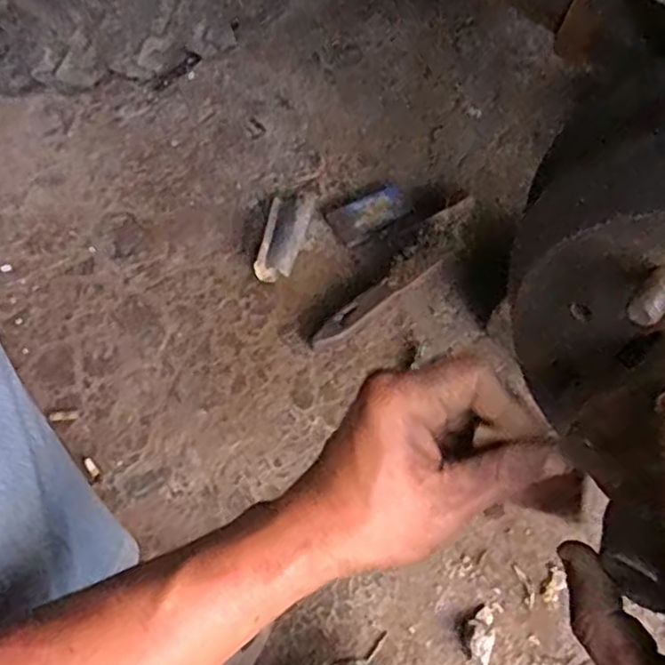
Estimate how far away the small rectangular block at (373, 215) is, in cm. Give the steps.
Opposite edges: (332, 232), (406, 197)
Physical span ≈ 10.6 cm
Span in pixels = √((406 − 332)² + (232 − 197)²) = 82 px
Focal length ≈ 690 px
Depth = focal length × physical span ÷ span in pixels = 690 × 10.6 ÷ 82 = 89.2 cm
